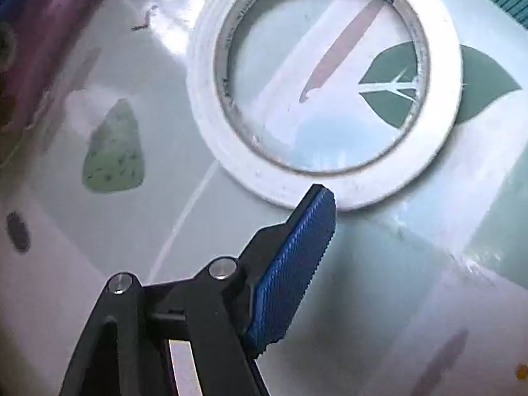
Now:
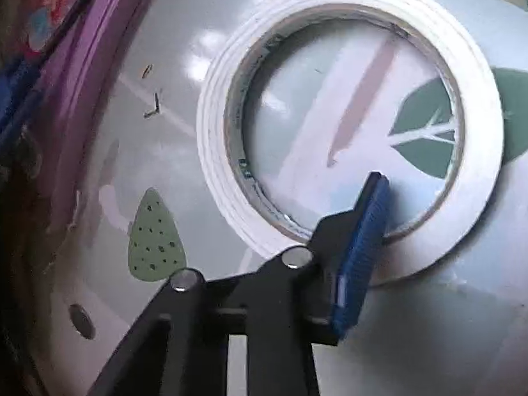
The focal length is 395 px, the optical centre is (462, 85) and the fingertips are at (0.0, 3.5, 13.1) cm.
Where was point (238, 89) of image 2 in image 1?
[235, 15]
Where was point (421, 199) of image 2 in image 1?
[377, 142]
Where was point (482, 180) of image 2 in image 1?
[434, 135]
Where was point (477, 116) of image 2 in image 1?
[440, 77]
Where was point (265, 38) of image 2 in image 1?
out of view
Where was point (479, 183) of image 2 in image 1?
[431, 137]
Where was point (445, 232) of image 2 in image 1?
[395, 173]
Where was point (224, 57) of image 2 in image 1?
out of view
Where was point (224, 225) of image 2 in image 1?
[196, 136]
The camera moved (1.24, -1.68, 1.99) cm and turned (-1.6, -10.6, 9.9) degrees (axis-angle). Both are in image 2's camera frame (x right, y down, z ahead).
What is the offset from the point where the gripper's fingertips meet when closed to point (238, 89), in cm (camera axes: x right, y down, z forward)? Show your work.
Same point in image 1: (235, 15)
Lens distortion: large, but it mostly cancels out here
Without the rotation = (235, 15) rotated by (1.6, 10.6, -9.9) degrees = (314, 41)
Disparity in x = 314 - 238 = 76 px
Pixels from centre = 314 - 462 = -148 px
Depth = (focal length * move right - pixels from centre * move ahead) / disparity = (395 * 1.24 - (-148) * 1.99) / 76 = (489.8 - (-294.52)) / 76 = 784.32 / 76 = 10.3 cm
Right of the camera ~ -6.6 cm
Down from the camera ~ 0.1 cm
From the fingertips = (right, down, depth) - fingertips = (-6.6, 0.1, 10.3) - (0.0, 3.5, 13.1) = (-6.6, -3.4, -2.8) cm
Between the fingers? no
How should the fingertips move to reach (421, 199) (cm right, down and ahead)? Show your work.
Same point in image 1: (377, 142)
Lens distortion: small
Without the rotation = (377, 142) rotated by (1.6, 10.6, -9.9) degrees = (461, 137)
Disparity in y = 137 - 199 = -62 px
Pixels from centre = 137 - 85 = 52 px
Depth = (focal length * move down - pixels from centre * move ahead) / disparity = (395 * (-1.68) - 52 * 1.99) / (-62) = (-663.6 - 103.48) / (-62) = -767.08 / (-62) = 12.4 cm
Right of the camera = (x - centre x) * depth / focal length = (421 - 462) * 12.4 / 395 = -1.3 cm
Down from the camera = (y - centre y) * depth / focal length = (199 - 85) * 12.4 / 395 = 3.6 cm
From the fingertips = (right, down, depth) - fingertips = (-1.3, 3.6, 12.4) - (0.0, 3.5, 13.1) = (-1.3, 0.1, -0.7) cm
Between the fingers? yes
